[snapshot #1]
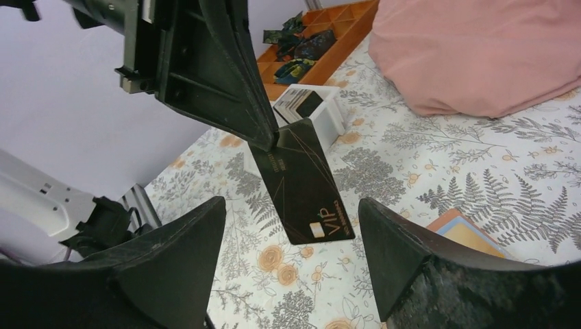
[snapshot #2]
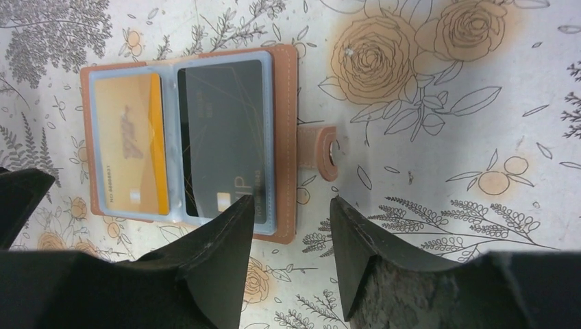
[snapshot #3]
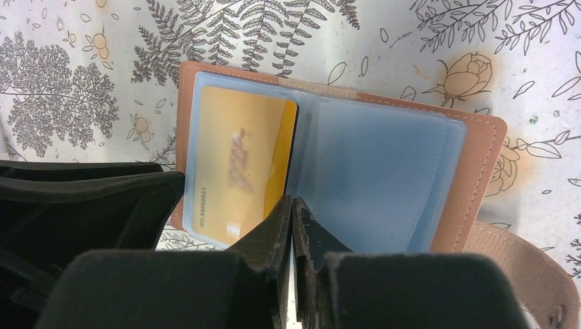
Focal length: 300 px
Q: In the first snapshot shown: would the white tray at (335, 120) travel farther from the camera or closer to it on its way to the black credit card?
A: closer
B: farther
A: A
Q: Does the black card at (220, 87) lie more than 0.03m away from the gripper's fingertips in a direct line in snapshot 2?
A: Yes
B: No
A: A
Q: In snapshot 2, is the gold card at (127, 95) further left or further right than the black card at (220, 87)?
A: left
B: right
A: A
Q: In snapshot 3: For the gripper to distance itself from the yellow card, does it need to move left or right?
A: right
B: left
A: A
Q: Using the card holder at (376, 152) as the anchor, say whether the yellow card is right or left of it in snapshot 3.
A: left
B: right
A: A
